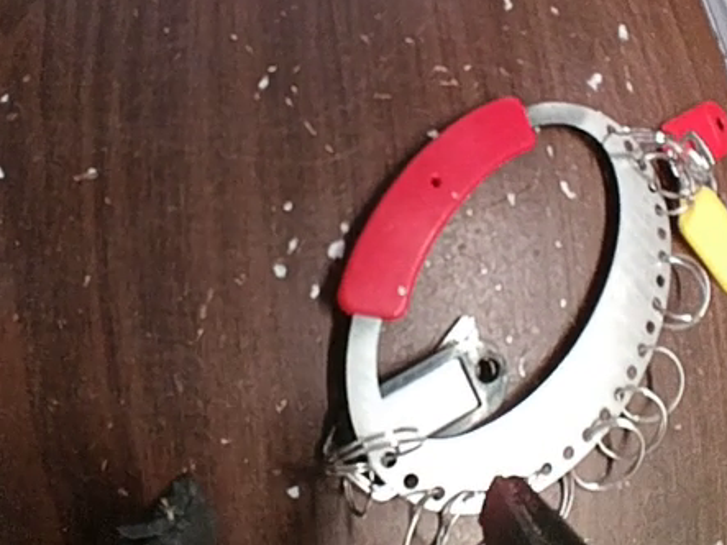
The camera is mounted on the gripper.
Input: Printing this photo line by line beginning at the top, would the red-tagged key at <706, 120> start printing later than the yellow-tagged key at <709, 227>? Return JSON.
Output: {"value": "no"}
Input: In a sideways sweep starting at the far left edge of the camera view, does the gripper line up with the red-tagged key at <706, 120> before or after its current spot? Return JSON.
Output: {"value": "after"}
